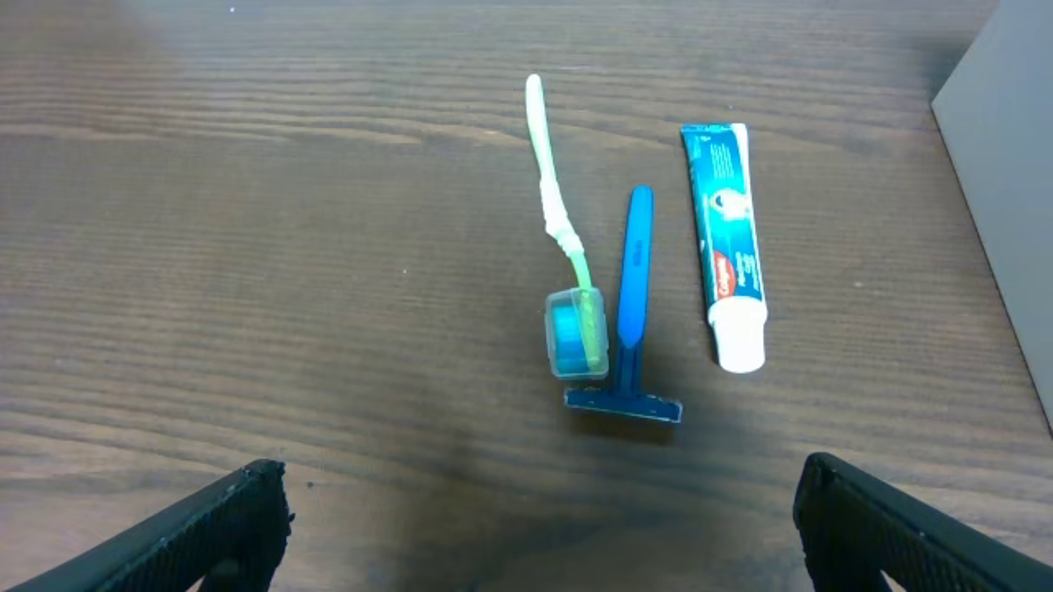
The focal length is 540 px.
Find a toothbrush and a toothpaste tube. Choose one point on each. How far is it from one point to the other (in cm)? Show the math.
Toothbrush: at (556, 222), depth ≈ 25.1 cm
Toothpaste tube: at (714, 140), depth ≈ 25.6 cm
Difference across the image ≈ 8.6 cm
Depth difference = 25.6 − 25.1 = 0.5 cm
Straight-line distance = √(difference across the image² + depth difference²) = √(8.6² + 0.5²) = 8.6 cm
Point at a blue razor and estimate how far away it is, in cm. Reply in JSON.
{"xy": [619, 400], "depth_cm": 19.5}
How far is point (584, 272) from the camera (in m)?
0.234
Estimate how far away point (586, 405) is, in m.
0.194
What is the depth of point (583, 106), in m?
0.300
